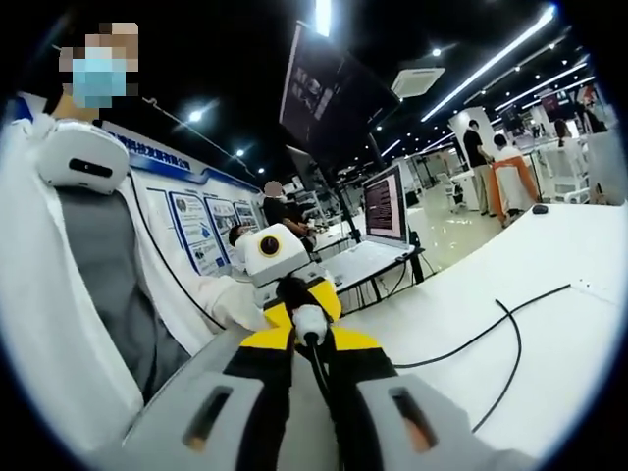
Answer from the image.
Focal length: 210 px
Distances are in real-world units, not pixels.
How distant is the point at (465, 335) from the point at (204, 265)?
Straight line: 2273 mm.

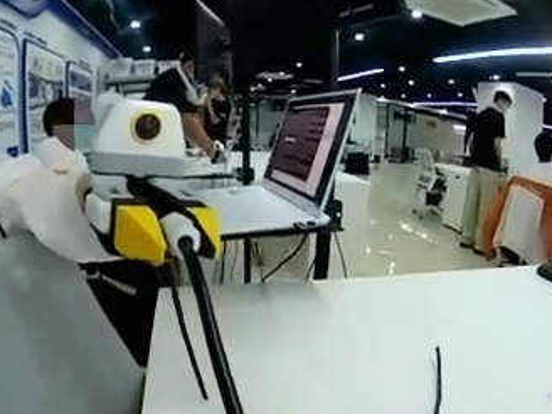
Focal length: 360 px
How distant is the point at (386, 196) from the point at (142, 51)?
Straight line: 4061 mm.

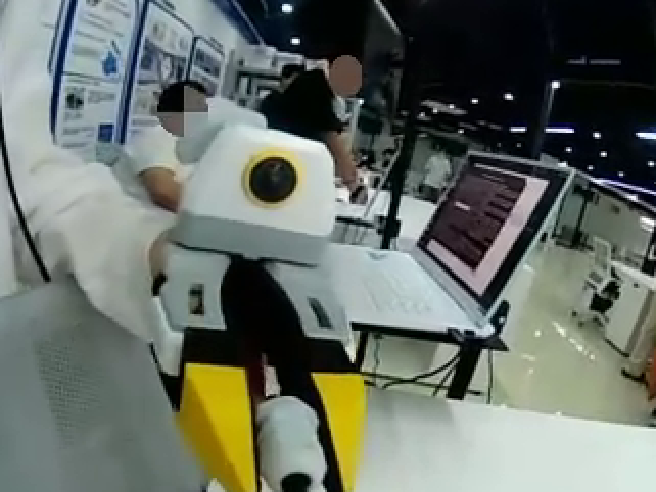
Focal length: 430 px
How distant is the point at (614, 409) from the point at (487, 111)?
Straight line: 3195 mm.

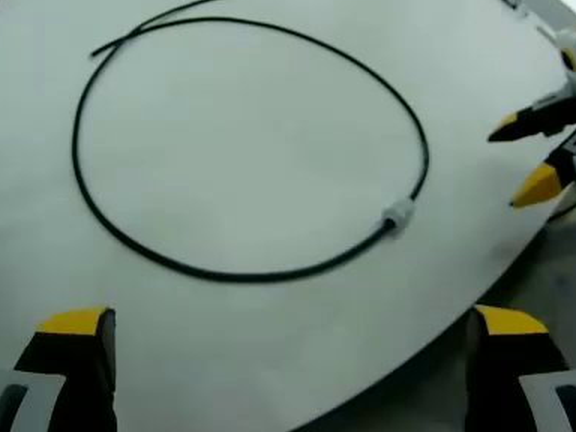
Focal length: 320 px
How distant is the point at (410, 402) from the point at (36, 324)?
Straight line: 280 mm.

